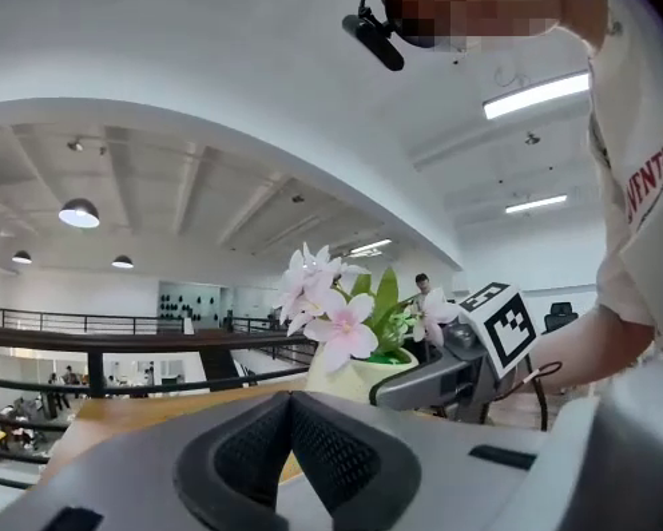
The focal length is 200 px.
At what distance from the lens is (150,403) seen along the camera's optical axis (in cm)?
40.9

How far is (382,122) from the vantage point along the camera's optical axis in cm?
263.5

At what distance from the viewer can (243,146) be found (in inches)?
45.35

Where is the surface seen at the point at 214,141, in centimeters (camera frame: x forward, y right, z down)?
(105.1, -68.7, -81.1)

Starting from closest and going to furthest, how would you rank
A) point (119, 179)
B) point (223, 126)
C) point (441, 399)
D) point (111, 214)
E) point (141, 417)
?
1. point (441, 399)
2. point (141, 417)
3. point (223, 126)
4. point (119, 179)
5. point (111, 214)

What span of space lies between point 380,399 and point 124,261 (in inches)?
229.28

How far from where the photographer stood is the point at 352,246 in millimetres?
6126

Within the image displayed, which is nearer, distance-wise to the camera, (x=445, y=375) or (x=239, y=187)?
(x=445, y=375)

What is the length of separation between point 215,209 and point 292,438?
5.392m

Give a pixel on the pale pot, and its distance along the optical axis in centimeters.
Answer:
(350, 379), 15.1 centimeters

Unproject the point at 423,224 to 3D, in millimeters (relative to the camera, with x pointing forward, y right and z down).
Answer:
(2985, 1361, -627)

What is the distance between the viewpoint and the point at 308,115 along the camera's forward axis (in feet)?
5.289

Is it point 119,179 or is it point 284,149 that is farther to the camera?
point 119,179

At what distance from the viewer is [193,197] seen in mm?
3831

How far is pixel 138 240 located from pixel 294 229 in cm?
451.0

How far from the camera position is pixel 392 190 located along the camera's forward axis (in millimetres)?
2413

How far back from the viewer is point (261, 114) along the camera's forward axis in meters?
1.221

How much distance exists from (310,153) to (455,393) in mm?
1649
